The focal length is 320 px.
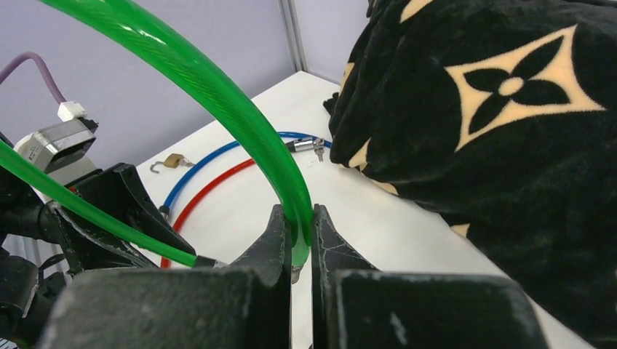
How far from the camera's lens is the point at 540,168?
32.5 cm

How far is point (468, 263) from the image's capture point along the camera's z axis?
435mm

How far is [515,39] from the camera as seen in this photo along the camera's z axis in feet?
1.156

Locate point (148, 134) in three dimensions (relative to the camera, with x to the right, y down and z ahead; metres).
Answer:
(-0.385, -0.101, 0.762)

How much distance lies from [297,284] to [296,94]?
803mm

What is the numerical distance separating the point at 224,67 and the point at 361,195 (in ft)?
1.676

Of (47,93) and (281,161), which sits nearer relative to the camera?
(281,161)

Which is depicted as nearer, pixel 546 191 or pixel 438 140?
pixel 546 191

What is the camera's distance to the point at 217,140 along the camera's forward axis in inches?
29.66

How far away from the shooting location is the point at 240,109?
0.298 feet

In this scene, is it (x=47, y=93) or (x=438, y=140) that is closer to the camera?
(x=438, y=140)

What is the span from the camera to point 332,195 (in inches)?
22.30

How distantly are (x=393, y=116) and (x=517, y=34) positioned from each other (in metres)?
0.169

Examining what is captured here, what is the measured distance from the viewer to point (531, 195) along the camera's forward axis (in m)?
0.337

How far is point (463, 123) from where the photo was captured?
1.249 ft

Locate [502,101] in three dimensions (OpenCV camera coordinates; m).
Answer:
(0.219, -0.083, 0.349)

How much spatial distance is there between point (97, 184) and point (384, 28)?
1.387ft
